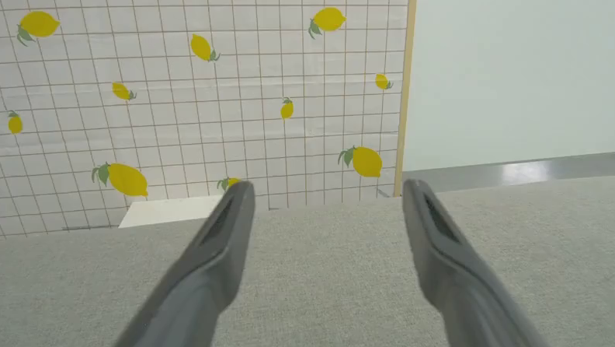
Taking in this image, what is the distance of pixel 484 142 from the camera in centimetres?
124.5

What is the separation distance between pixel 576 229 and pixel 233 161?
2.407ft

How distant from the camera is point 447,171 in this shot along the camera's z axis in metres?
1.274

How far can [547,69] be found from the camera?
3.843 ft

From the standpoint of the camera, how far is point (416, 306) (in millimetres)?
313

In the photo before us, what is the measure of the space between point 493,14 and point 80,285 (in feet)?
3.867

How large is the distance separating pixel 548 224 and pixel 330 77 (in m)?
0.601

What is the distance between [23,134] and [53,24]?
26.1 cm

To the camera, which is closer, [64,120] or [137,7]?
[137,7]

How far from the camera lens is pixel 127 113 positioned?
0.868 metres

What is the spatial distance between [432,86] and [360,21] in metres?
0.385

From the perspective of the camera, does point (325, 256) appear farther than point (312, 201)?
No

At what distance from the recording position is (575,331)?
0.285m

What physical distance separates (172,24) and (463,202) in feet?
2.233

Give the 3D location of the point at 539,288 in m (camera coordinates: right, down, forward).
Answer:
(0.203, 0.100, 0.328)

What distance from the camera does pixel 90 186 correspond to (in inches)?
36.50

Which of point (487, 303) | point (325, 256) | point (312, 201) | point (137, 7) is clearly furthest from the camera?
point (312, 201)

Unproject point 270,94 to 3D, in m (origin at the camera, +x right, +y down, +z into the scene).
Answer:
(-0.087, -0.188, 0.899)

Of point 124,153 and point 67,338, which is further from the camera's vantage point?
point 124,153

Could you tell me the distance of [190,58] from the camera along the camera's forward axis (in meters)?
0.839

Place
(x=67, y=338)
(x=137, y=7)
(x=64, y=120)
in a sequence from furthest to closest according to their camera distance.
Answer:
(x=64, y=120) > (x=137, y=7) > (x=67, y=338)

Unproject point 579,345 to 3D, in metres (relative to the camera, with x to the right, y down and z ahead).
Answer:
(0.200, 0.127, 0.273)

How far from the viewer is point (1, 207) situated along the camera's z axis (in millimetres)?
916
